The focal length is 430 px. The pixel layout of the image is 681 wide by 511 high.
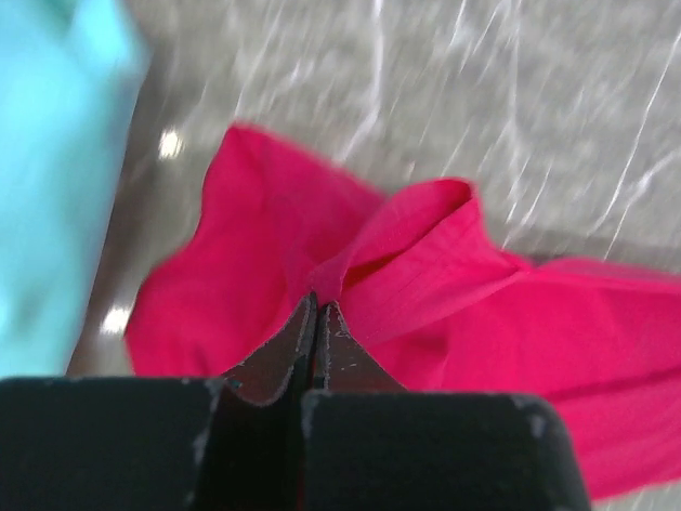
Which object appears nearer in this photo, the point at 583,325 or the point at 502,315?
the point at 502,315

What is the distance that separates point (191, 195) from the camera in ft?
0.821

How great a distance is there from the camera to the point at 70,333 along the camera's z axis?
158 mm

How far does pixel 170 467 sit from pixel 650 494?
60.6cm

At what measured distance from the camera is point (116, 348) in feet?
0.827

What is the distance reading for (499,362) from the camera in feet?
1.163

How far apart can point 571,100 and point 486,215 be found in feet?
0.376

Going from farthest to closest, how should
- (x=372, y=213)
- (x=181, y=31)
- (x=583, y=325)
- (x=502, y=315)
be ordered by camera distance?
(x=583, y=325) → (x=502, y=315) → (x=372, y=213) → (x=181, y=31)

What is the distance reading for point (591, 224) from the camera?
0.359 meters

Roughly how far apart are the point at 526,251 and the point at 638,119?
151 mm

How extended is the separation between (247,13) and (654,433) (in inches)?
20.82

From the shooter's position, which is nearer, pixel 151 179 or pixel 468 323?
pixel 151 179

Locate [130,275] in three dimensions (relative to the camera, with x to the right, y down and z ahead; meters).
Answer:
(-0.124, 0.012, 0.247)

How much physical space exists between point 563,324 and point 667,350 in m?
0.135

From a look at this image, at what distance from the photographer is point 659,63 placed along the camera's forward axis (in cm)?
35.1

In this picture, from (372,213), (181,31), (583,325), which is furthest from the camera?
(583,325)

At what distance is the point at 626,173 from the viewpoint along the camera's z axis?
14.24 inches

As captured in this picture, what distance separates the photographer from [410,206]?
11.39 inches

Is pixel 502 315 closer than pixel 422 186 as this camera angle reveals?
No

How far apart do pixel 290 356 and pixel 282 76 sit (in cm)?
21.0

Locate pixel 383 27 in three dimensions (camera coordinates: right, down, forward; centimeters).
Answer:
(2.8, -14.6, 26.9)

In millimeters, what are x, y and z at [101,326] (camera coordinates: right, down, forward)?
(-141, 42, 247)

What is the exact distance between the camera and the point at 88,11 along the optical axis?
0.406ft
